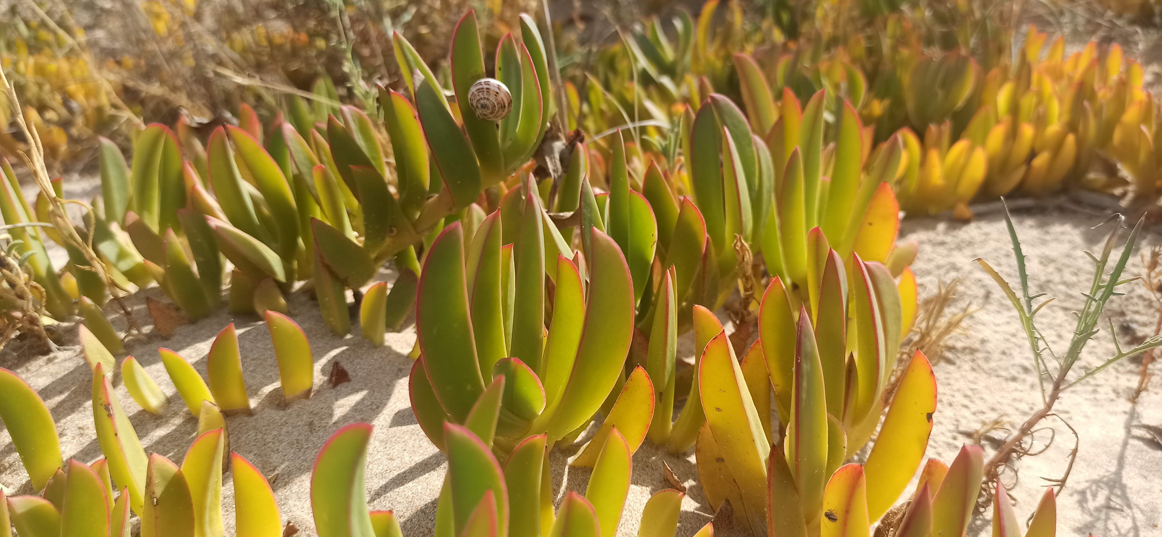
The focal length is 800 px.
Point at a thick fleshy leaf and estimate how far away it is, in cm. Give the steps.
Pixel: (807, 421)
Opposite edges: (804, 309), (811, 519)
Apparent span = √((811 - 804)² + (519 - 309)²) = 210 px
Physical span ≈ 6.4 cm
Depth = focal length × physical span / apparent span = 800 × 6.4 / 210 = 24.4 cm
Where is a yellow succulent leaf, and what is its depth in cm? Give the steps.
Pixel: (902, 436)
Opposite edges: (874, 519), (926, 358)
Apparent span = √((926 - 874)² + (519 - 358)²) = 169 px
Physical span ≈ 5.6 cm
Depth = focal length × physical span / apparent span = 800 × 5.6 / 169 = 26.5 cm
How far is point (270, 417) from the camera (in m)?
0.32
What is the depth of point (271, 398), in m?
0.33
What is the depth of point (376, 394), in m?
0.34
